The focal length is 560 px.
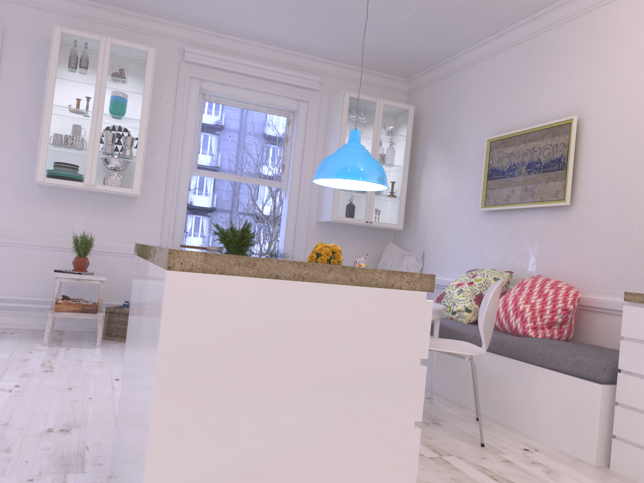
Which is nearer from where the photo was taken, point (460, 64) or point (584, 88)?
point (584, 88)

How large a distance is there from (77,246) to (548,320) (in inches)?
143

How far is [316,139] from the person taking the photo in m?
5.83

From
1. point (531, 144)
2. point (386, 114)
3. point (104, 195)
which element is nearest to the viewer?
point (531, 144)

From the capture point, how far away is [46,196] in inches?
193

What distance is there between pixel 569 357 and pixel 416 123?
366 cm

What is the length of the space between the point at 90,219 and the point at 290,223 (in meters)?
1.92

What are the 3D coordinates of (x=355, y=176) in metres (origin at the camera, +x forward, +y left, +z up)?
(3.81, -0.23, 0.44)

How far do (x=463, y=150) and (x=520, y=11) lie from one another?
128cm

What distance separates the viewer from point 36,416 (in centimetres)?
257

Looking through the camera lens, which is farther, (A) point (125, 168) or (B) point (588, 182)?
(A) point (125, 168)

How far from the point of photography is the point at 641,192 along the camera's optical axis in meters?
3.41

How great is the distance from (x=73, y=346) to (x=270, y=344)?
11.7 feet

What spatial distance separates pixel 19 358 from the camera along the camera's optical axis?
12.1 ft

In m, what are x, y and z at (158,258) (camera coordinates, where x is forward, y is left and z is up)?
(1.32, 0.39, -0.04)

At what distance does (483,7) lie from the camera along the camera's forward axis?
14.3ft

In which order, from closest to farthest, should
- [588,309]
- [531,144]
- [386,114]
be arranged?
[588,309] → [531,144] → [386,114]

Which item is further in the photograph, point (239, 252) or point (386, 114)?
point (386, 114)

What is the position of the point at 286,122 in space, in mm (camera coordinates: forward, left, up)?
(5883, 375, 1257)

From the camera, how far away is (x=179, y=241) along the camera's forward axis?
5.37 metres

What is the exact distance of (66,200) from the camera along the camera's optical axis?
4.97 meters

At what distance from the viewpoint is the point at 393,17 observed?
4.69 m

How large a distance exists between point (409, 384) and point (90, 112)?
4.19 meters
